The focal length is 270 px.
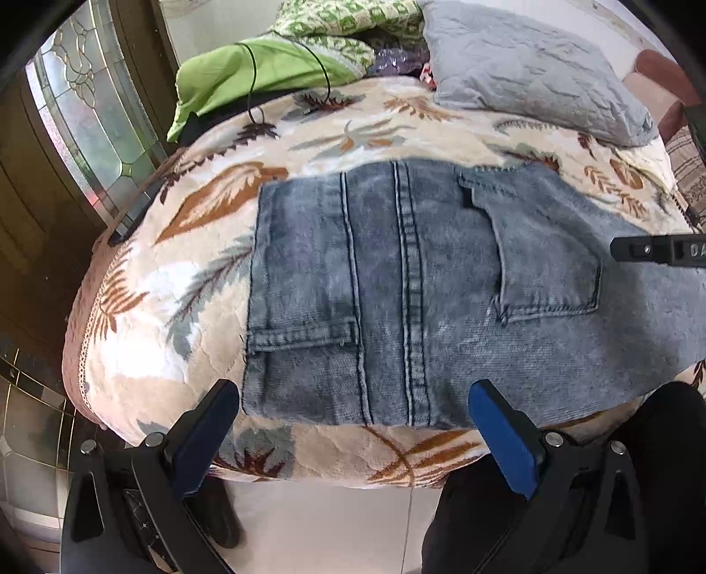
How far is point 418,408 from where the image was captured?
4.68 inches

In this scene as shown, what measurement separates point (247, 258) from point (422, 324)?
0.146 meters

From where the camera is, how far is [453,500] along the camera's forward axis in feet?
0.538

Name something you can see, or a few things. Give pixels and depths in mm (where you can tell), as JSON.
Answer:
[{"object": "green-and-white patterned fabric", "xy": [344, 17]}, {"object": "pants", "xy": [423, 300], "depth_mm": 140}, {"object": "blanket", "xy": [185, 318], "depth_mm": 182}, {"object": "plain pale grey pillow", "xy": [521, 66]}, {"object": "bright lime-green cloth", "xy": [230, 79]}]

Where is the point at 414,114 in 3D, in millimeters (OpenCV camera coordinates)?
(105, -317, 363)

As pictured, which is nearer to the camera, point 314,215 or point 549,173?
point 314,215

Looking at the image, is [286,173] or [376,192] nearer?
[376,192]

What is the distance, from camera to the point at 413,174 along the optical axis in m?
0.173

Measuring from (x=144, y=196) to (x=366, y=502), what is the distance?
687mm

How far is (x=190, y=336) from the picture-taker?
0.573 ft

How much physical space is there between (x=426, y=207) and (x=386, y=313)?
0.072 m

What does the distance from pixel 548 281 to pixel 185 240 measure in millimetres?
308

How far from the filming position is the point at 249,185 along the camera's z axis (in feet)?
0.853

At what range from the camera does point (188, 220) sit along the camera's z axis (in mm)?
246

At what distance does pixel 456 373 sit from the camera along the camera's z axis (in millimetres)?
127

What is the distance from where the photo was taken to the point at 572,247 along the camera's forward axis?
158 millimetres

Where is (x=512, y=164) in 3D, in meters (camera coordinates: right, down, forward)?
(0.208, -0.181, 0.271)
